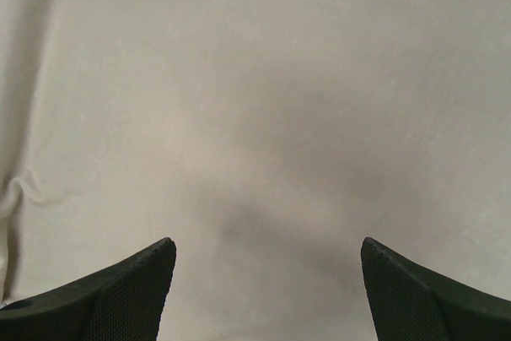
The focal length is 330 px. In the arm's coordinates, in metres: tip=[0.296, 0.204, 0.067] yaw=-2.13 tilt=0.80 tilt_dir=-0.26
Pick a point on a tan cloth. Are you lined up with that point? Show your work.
Tan cloth: pixel (263, 131)
Where the gripper would land, going straight down: (293, 224)
Error right in the image ~ -0.018 m
Error up in the image ~ 0.056 m
Image right, in the arm's axes = (cos(yaw), sin(yaw)) = (cos(-2.13), sin(-2.13)) = (-0.531, -0.848)
Image up, in the arm's axes = (-sin(yaw), cos(yaw)) = (0.848, -0.531)
Move = error right * image right + error up * image up = -0.018 * (-0.531, -0.848) + 0.056 * (0.848, -0.531) = (0.057, -0.014) m
Goal = tip + move = (0.296, 0.204) + (0.057, -0.014) = (0.353, 0.190) m
Distance to move = sqrt(0.057**2 + (-0.014)**2) = 0.059 m
Lined up (within 0.02 m)? 0.059 >= 0.02, so no
